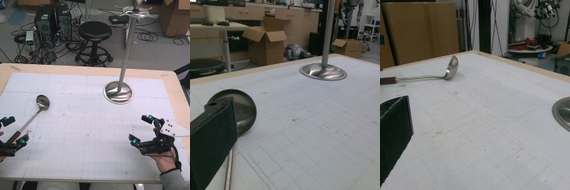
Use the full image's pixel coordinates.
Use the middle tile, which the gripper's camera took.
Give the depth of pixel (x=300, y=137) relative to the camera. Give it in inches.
10.1

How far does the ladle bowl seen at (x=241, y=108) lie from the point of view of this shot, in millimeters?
255

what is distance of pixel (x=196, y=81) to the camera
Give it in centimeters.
43.3

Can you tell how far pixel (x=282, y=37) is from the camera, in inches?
88.6

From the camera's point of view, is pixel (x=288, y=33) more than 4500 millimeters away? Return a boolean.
False

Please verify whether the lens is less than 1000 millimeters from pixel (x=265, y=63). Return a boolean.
False

